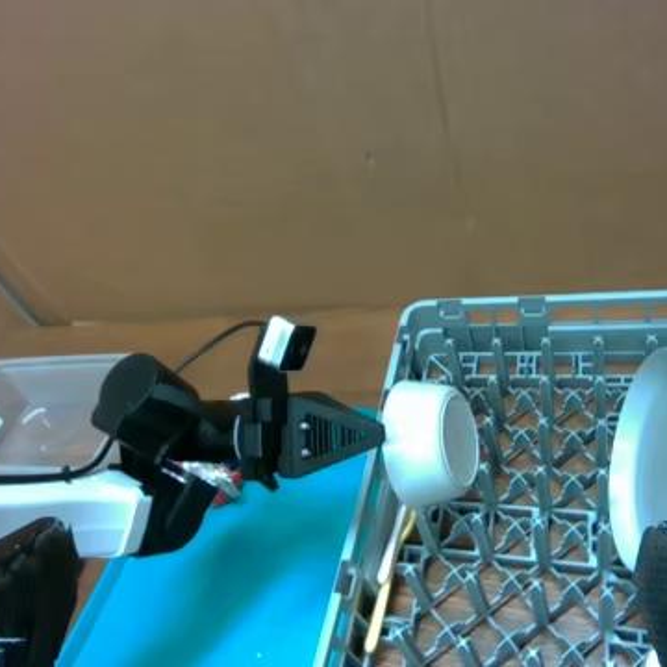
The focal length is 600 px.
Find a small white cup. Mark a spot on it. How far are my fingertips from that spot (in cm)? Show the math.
Where the fingertips would meet: at (354, 552), depth ≈ 9.5 cm
Small white cup: at (432, 445), depth ≈ 49.9 cm
Ahead = object depth - fingertip depth = 49.9 - 9.5 = 40.4 cm
Right of the fingertips ≈ 6.4 cm
Down from the fingertips ≈ 6.0 cm
Distance = √(ahead² + right² + down²) = √(40.4² + 6.4² + 6.0²) = 41.3 cm
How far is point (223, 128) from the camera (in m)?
0.744
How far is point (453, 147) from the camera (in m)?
0.688
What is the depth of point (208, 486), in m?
0.517
